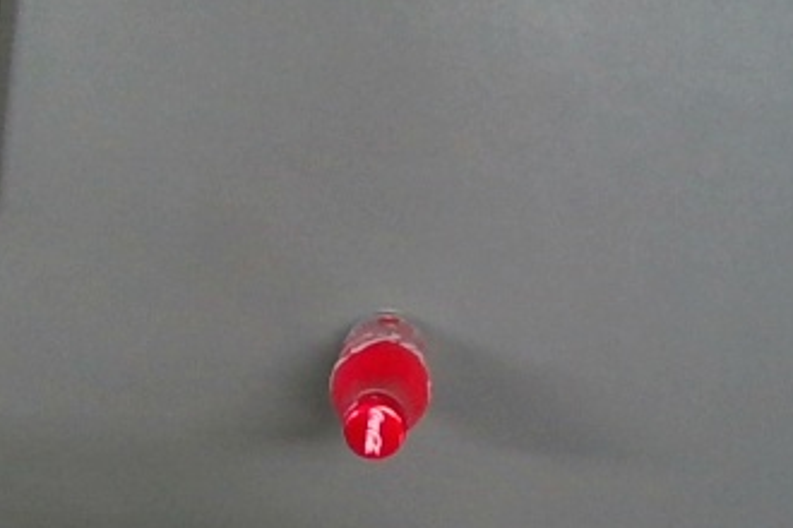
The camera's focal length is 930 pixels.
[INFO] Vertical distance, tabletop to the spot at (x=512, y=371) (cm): 0.0
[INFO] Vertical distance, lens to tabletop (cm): 57.4
